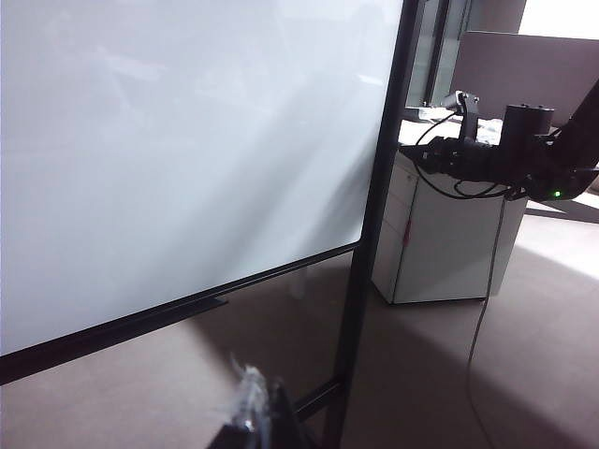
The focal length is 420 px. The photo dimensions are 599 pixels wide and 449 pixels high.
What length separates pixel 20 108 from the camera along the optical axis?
1.178 feet

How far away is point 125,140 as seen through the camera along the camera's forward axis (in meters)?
0.427

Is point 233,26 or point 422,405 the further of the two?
point 422,405

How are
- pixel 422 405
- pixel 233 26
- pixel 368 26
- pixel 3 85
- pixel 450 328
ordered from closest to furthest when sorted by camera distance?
pixel 3 85
pixel 233 26
pixel 368 26
pixel 422 405
pixel 450 328

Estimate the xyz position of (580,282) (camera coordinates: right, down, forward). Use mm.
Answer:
(1409, 291, 2202)

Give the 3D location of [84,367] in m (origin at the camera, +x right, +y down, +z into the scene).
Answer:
(-0.701, 0.446, 1.344)

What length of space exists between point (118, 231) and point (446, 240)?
1.510 metres

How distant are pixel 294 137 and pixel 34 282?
0.344m

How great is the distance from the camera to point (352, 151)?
0.671 m

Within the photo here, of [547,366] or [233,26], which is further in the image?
[547,366]

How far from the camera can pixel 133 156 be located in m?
0.438

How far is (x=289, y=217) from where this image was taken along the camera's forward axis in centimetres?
62.7

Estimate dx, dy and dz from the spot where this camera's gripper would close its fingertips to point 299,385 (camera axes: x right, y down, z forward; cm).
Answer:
(-1.5, 47.4, 126.3)

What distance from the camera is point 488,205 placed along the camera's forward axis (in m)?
1.734

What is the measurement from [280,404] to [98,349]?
0.453m

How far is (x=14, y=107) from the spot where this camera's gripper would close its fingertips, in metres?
0.378

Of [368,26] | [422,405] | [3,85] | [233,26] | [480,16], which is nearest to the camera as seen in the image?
[3,85]

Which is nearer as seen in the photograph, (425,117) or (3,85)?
(3,85)

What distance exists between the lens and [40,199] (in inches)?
15.52

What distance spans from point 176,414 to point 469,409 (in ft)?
2.909

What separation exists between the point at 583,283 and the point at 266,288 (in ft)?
5.339

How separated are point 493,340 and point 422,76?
7.735 feet

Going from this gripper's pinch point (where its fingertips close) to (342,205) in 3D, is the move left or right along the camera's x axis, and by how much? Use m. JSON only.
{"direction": "right", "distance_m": 0.067}

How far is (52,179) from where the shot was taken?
1.295 ft

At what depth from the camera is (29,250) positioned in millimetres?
402

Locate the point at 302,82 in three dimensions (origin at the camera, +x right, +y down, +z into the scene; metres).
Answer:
(-0.006, -0.186, 0.555)

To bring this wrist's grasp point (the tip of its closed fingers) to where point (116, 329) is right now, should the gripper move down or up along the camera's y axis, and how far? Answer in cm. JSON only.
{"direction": "down", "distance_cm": 8.1}
